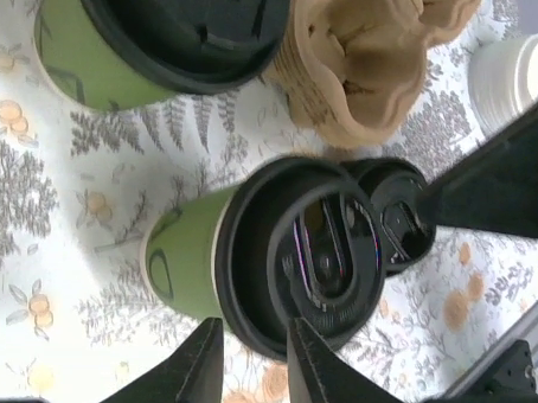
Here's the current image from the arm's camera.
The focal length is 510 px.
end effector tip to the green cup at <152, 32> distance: 10 centimetres
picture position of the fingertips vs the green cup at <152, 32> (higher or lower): lower
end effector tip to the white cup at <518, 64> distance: 44 centimetres
